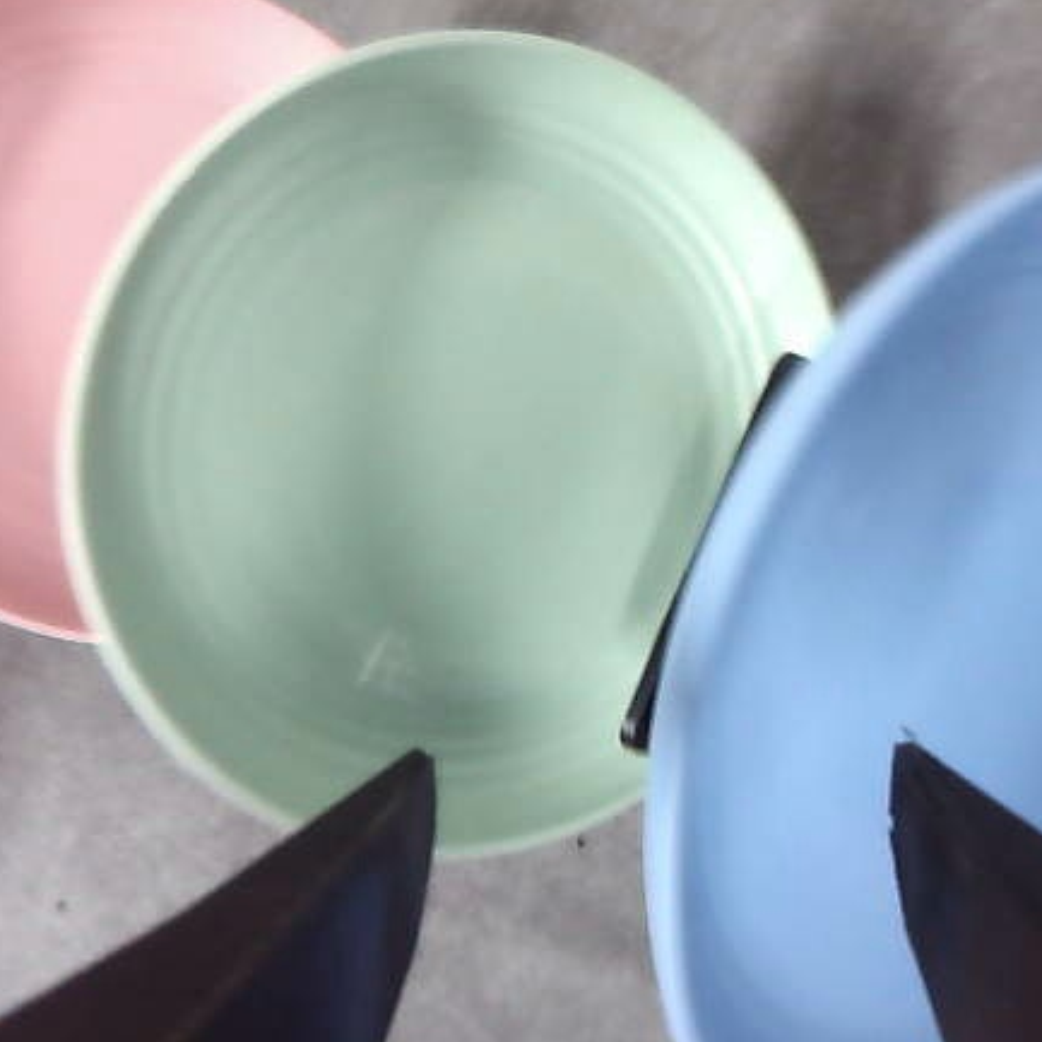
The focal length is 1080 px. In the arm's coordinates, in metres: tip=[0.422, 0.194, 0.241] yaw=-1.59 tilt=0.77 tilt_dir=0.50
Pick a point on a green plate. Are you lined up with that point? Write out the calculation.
Green plate: pixel (436, 335)
Going straight down, the gripper lands at: (829, 802)
Gap right in the picture ≈ -0.108 m
Gap up in the picture ≈ 0.117 m
Picture right, in the arm's axes = (cos(yaw), sin(yaw)) = (cos(-1.59), sin(-1.59)) = (-0.019, -1.000)
Picture up, in the arm's axes = (-sin(yaw), cos(yaw)) = (1.000, -0.019)
Move = gap right * picture right + gap up * picture up = -0.108 * (-0.019, -1.000) + 0.117 * (1.000, -0.019) = (0.119, 0.106) m
New position = tip + move = (0.422, 0.194) + (0.119, 0.106) = (0.541, 0.300) m
Distance to move = sqrt(0.119^2 + 0.106^2) = 0.159 m
Lined up (within 0.02 m)? 0.159 >= 0.02, so no
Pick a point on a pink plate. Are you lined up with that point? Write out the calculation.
Pink plate: pixel (42, 95)
Going straight down, the gripper lands at: (829, 802)
Gap right in the picture ≈ -0.220 m
Gap up in the picture ≈ 0.195 m
Picture right, in the arm's axes = (cos(yaw), sin(yaw)) = (cos(-1.59), sin(-1.59)) = (-0.019, -1.000)
Picture up, in the arm's axes = (-sin(yaw), cos(yaw)) = (1.000, -0.019)
Move = gap right * picture right + gap up * picture up = -0.220 * (-0.019, -1.000) + 0.195 * (1.000, -0.019) = (0.199, 0.216) m
New position = tip + move = (0.422, 0.194) + (0.199, 0.216) = (0.621, 0.410) m
Distance to move = sqrt(0.199^2 + 0.216^2) = 0.294 m
Lined up (within 0.02 m)? 0.294 >= 0.02, so no
